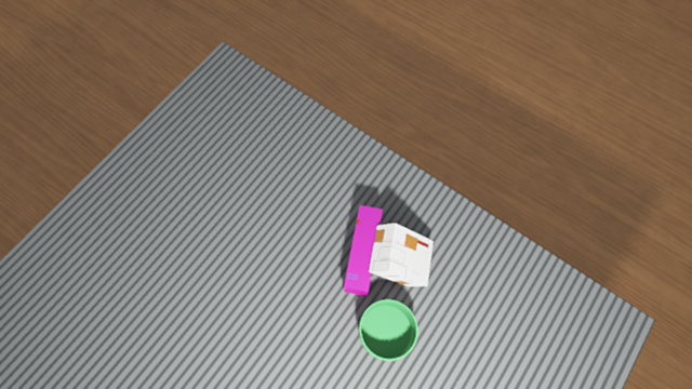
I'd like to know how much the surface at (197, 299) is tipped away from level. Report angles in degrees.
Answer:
0°
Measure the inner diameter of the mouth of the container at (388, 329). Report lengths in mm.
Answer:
81 millimetres
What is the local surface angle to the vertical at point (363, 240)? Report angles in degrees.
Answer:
90°
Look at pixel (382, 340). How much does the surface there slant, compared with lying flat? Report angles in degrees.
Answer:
0°
